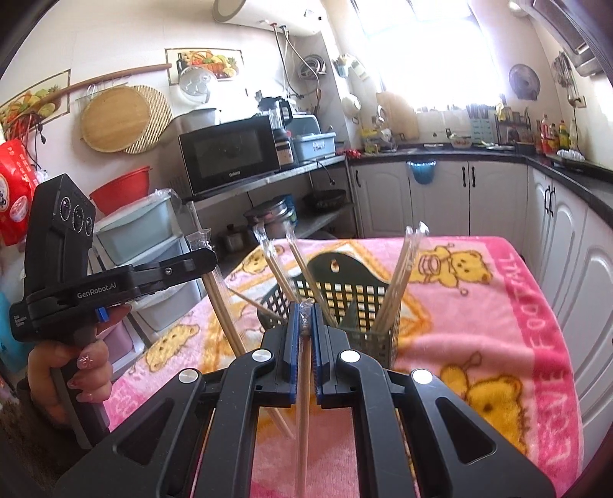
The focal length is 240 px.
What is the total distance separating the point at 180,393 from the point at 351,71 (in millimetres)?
2376

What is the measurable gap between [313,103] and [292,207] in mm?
1036

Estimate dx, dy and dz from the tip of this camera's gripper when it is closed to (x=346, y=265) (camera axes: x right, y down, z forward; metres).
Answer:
(0.052, -0.019, 0.164)

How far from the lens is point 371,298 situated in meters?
0.295

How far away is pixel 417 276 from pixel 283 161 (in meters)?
0.954

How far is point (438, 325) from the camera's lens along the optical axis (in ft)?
1.080

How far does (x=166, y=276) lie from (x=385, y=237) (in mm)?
1722

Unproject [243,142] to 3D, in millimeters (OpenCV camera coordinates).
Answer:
(-252, -452, 875)

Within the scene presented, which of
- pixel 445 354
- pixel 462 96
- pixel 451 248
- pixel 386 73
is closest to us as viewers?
pixel 445 354

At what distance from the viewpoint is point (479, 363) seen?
0.232 m

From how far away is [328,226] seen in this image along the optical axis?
1739mm

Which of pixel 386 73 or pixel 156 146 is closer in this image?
pixel 156 146

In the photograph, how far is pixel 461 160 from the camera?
1.097 meters

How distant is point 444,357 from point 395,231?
57.97 inches

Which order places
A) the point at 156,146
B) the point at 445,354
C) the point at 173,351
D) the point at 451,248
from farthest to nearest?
1. the point at 156,146
2. the point at 451,248
3. the point at 173,351
4. the point at 445,354

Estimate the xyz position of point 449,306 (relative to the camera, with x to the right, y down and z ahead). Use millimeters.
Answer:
(261, 99, 358)

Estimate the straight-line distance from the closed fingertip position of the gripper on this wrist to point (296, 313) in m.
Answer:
0.022

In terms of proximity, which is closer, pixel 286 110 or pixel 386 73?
pixel 286 110

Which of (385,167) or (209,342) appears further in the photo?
(385,167)

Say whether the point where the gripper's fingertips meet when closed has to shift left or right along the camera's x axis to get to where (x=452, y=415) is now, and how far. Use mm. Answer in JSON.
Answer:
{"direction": "right", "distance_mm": 43}

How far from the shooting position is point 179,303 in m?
0.840

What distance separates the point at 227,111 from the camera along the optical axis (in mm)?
1232

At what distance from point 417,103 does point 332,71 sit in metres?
0.773

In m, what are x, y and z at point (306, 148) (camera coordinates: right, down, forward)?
(0.013, -0.632, 1.346)

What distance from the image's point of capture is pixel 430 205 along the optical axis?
1.363 m

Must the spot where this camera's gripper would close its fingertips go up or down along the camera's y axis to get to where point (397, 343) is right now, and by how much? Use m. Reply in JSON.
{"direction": "down", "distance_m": 0.094}

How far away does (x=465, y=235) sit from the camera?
1290 mm
